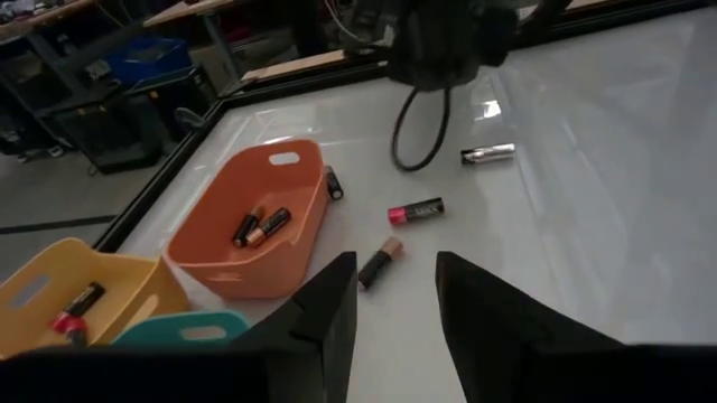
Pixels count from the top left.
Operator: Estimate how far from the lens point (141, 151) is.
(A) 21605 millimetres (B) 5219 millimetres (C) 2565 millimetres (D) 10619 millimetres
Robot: (C)
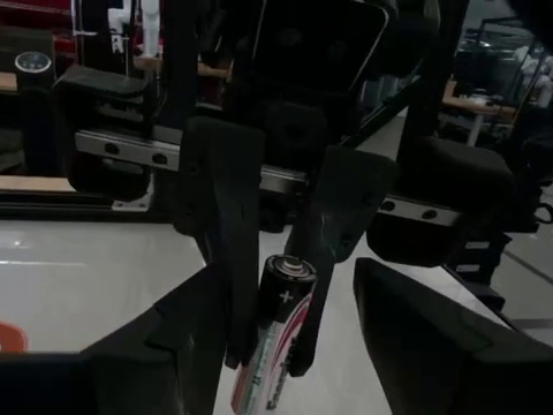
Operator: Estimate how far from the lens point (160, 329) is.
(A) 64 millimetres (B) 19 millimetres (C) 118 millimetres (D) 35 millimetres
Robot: (A)
